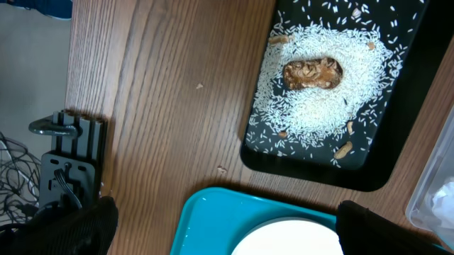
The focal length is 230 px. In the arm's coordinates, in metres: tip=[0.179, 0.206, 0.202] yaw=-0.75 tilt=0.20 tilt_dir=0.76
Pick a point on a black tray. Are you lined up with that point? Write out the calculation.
Black tray: at (363, 176)
Where the gripper would land: (224, 111)
Offset right in the picture: about 0.187 m
Offset up in the picture: about -0.082 m
Picture right, in the arm's axes = (cos(yaw), sin(yaw)) = (cos(-0.75), sin(-0.75)) = (0.732, -0.682)
Picture up, in the arm's axes = (-sin(yaw), cos(yaw)) = (0.682, 0.732)
Move = offset right * picture right + offset up * picture up = 0.187 * (0.732, -0.682) + (-0.082) * (0.682, 0.732) = (0.081, -0.188) m
Target = tip + move = (0.179, 0.206) + (0.081, -0.188) = (0.260, 0.018) m
Length of the move = sqrt(0.081^2 + (-0.188)^2) = 0.205 m
Lined up (within 0.02 m)? 0.205 >= 0.02, so no
